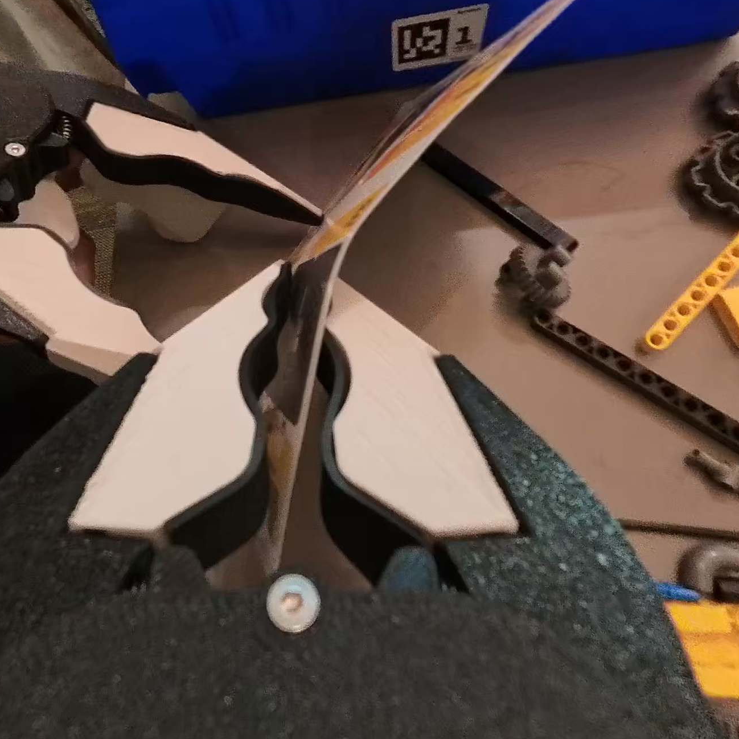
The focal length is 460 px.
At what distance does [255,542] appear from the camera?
0.631ft

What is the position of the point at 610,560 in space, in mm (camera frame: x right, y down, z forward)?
(30, 24, 70)

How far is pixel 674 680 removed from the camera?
0.196ft

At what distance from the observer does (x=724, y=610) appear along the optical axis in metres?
0.176

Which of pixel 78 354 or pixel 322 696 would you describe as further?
pixel 78 354

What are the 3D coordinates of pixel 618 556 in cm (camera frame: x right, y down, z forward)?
(3.2, 2.3, 7.0)

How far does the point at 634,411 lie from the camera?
19.6 centimetres

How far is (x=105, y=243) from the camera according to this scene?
24.68 inches

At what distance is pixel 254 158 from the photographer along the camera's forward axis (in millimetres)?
227

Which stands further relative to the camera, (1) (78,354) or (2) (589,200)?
(2) (589,200)

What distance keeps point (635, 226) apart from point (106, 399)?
0.218m

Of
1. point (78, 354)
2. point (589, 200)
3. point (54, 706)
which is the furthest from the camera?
point (589, 200)

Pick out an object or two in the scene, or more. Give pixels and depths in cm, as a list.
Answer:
- tan tabletop (496, 119): 22.3 cm
- long black perforated beam (680, 398): 18.9 cm
- yellow perforated beam (712, 282): 19.8 cm
- square marker label (426, 40): 19.7 cm

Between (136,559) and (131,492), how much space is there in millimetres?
11

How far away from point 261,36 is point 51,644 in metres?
0.222

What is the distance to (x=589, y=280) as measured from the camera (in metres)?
0.206

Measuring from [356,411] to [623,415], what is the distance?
0.149 meters

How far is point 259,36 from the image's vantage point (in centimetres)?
18.0
